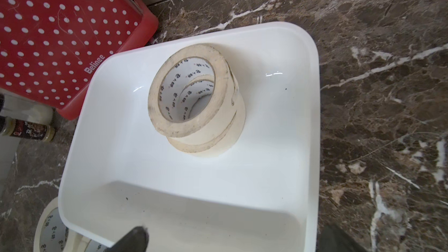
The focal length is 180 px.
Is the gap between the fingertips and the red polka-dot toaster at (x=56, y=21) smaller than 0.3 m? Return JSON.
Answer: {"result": false}
